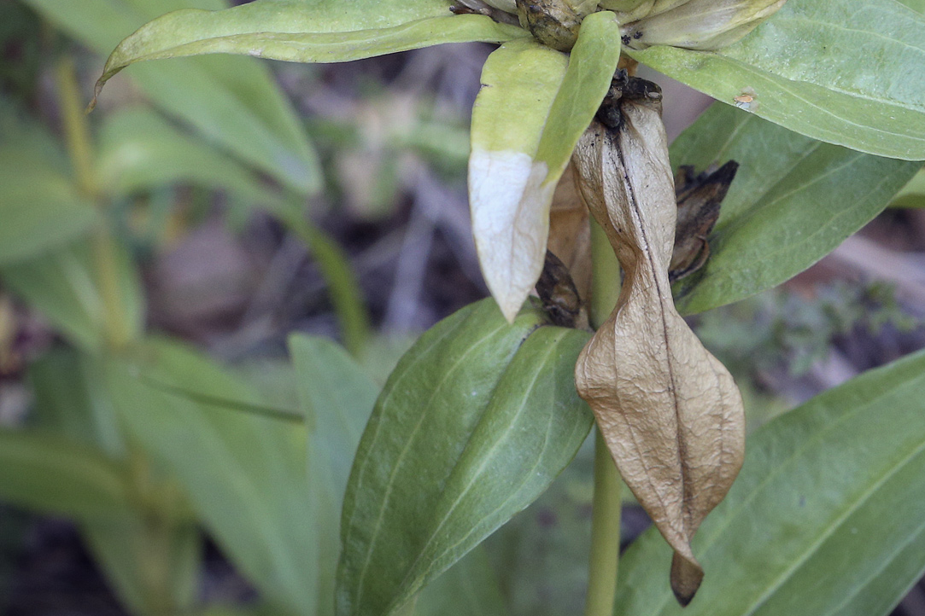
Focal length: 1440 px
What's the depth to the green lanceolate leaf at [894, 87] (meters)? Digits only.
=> 0.192
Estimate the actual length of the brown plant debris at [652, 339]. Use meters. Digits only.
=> 0.070
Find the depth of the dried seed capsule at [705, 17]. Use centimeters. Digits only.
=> 19.7
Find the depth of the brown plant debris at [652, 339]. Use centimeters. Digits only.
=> 19.0
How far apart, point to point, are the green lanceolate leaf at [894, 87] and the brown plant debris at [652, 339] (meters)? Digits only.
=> 0.046
